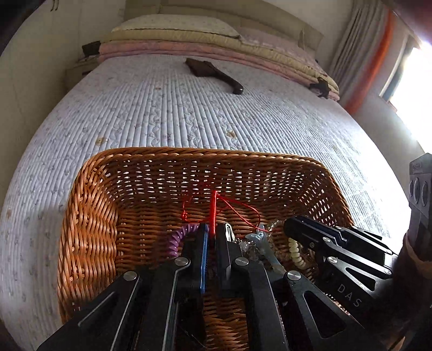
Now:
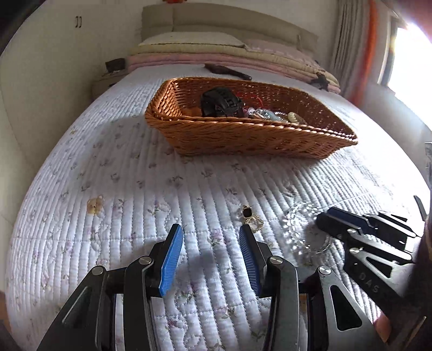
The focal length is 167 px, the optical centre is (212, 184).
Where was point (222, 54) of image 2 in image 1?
[211, 45]
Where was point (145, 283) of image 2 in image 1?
on the gripper
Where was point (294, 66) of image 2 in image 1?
[295, 66]
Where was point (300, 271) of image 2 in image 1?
on the gripper
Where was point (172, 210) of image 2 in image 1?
out of view
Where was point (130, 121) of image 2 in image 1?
[58, 221]
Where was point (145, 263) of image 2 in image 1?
on the gripper
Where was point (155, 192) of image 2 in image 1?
out of view
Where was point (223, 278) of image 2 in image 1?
out of view
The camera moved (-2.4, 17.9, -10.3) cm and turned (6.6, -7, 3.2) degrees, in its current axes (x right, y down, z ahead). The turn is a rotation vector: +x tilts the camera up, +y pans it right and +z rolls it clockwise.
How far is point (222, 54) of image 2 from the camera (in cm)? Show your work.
In image 1: (211, 45)
Lens distortion: too large to triangulate
Depth by eye ≈ 82.7 cm
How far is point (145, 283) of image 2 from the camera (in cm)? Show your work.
In image 1: it moves with the camera, so can't triangulate
Depth by eye ≈ 6.2 cm
